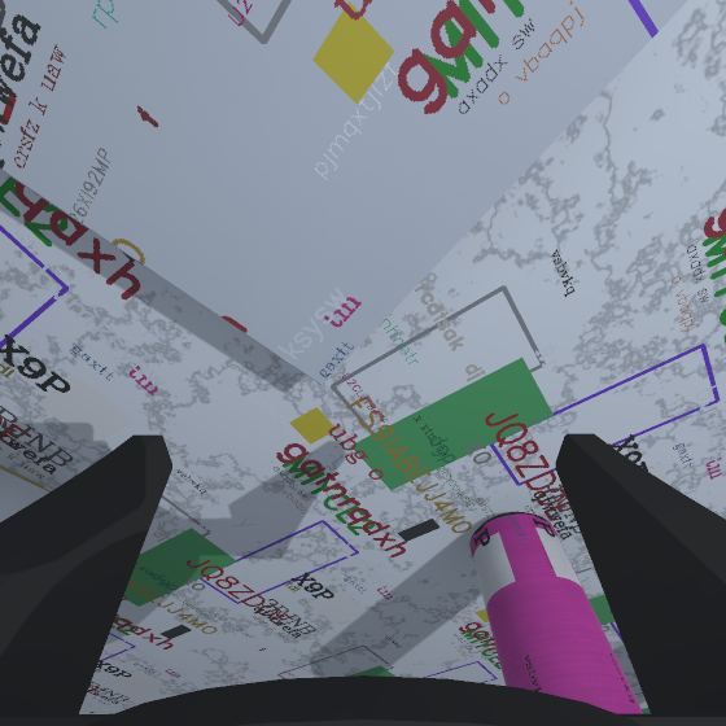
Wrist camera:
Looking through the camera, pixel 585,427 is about 0.210m away.
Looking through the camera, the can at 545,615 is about 0.189m away.
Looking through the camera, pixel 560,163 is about 0.147m away.
